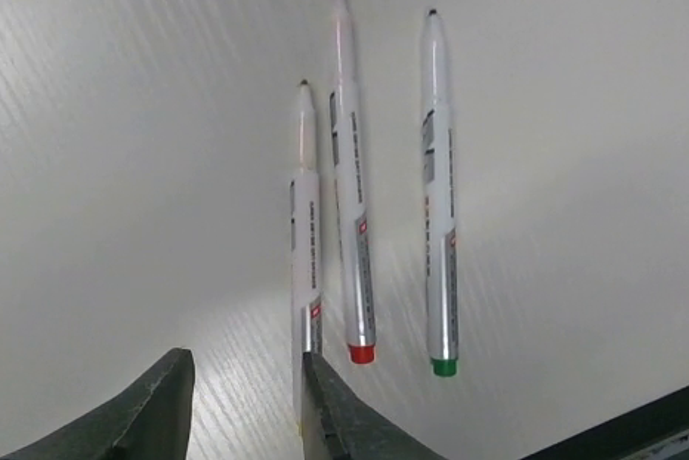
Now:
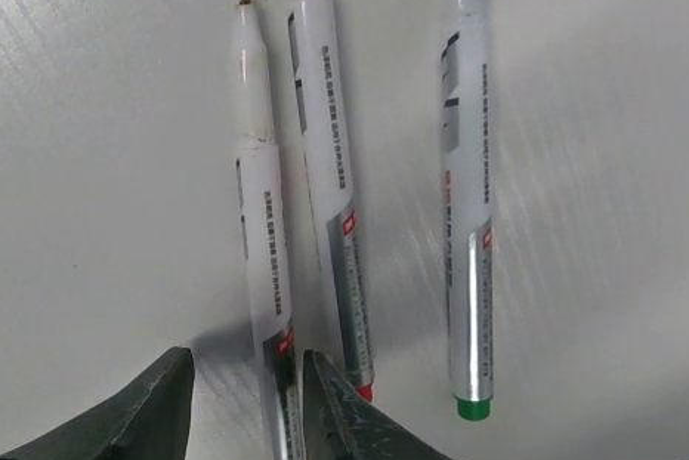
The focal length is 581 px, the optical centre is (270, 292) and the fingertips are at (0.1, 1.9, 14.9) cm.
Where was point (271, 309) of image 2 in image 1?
[308, 285]
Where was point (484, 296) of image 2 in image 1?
[451, 282]
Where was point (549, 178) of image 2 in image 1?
[491, 205]
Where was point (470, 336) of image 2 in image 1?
[442, 311]
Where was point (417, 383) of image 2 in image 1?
[405, 348]
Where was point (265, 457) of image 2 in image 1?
[291, 404]
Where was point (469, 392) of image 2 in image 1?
[442, 354]
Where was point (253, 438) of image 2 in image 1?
[283, 388]
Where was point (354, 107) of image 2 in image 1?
[367, 152]
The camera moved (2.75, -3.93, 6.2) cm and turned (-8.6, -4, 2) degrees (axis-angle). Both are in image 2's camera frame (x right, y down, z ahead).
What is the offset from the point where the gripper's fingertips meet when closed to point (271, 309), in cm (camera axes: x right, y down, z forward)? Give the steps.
Same point in image 1: (308, 285)
Lens distortion: small
Corrected for the turn = (308, 285) rotated by (8.6, 4, -2) degrees = (348, 194)
Parallax in y = 194 - 309 = -115 px
Pixels from centre = 194 - 292 = -98 px
Depth = (focal length × move down - pixels from centre × move ahead) / parallax = (581 × (-3.93) - (-98) × 6.2) / (-115) = (-2283.33 - (-607.6)) / (-115) = -1675.73 / (-115) = 14.6 cm
Right of the camera = (x - centre x) × depth / focal length = (271 - 270) × 14.6 / 581 = 0.0 cm
Down from the camera = (y - centre y) × depth / focal length = (309 - 292) × 14.6 / 581 = 0.4 cm
Offset = (right, down, depth) - fingertips = (0.0, 0.4, 14.6) - (0.1, 1.9, 14.9) = (-0.1, -1.5, -0.3) cm
Between the fingers? maybe
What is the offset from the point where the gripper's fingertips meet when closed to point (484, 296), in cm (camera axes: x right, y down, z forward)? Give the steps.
Same point in image 1: (451, 282)
Lens distortion: small
Corrected for the turn = (451, 282) rotated by (8.6, 4, -2) degrees = (498, 185)
Parallax in y = 185 - 296 = -111 px
Pixels from centre = 185 - 292 = -107 px
Depth = (focal length × move down - pixels from centre × move ahead) / parallax = (581 × (-3.93) - (-107) × 6.2) / (-111) = (-2283.33 - (-663.4)) / (-111) = -1619.93 / (-111) = 14.6 cm
Right of the camera = (x - centre x) × depth / focal length = (484 - 270) × 14.6 / 581 = 5.4 cm
Down from the camera = (y - centre y) × depth / focal length = (296 - 292) × 14.6 / 581 = 0.1 cm
Offset = (right, down, depth) - fingertips = (5.4, 0.1, 14.6) - (0.1, 1.9, 14.9) = (5.3, -1.8, -0.3) cm
Between the fingers? no
